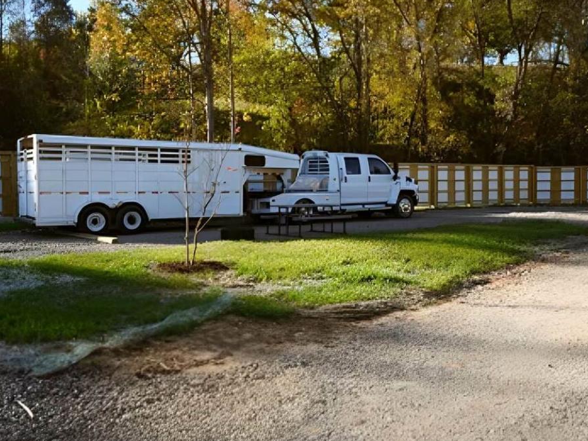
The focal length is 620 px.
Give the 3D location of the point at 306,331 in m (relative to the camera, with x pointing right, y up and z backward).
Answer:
(0.13, -1.17, -6.57)

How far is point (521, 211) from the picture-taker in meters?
25.0

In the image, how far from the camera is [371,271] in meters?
9.36

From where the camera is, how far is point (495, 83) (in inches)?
1301

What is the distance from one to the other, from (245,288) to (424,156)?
26.4 metres

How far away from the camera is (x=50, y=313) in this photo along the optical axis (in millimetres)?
6647

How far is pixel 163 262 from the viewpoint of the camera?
10.2 m

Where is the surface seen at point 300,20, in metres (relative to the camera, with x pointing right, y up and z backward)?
(0.30, 9.09, -28.19)

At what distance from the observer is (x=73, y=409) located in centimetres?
442

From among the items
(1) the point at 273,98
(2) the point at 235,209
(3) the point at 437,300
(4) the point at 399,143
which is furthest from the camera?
(4) the point at 399,143

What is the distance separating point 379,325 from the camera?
689 centimetres

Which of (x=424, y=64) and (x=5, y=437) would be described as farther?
(x=424, y=64)

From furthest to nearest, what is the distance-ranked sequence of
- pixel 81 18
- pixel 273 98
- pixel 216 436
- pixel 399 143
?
pixel 81 18, pixel 399 143, pixel 273 98, pixel 216 436

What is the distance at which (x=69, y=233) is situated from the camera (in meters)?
16.2

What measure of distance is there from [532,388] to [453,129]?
3061cm

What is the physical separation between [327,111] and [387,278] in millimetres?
22006

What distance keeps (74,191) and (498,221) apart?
477 inches

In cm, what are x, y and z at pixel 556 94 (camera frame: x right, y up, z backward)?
(1393, 667, -3285)

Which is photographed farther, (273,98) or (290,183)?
(273,98)

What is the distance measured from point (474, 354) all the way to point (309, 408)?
6.41ft

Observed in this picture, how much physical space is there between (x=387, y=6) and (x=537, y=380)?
26.3 m

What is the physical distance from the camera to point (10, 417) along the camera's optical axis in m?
4.26

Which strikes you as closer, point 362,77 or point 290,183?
point 290,183
